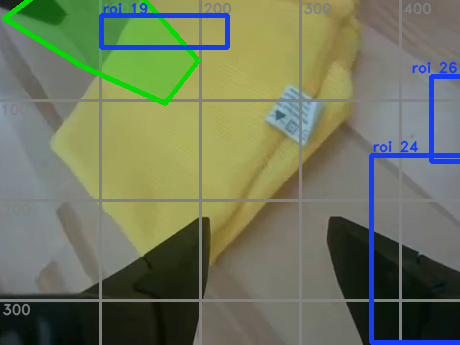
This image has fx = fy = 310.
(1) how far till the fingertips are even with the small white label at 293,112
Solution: about 0.049 m
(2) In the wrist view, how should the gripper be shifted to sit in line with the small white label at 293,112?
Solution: 0.014 m to the right; 0.032 m up
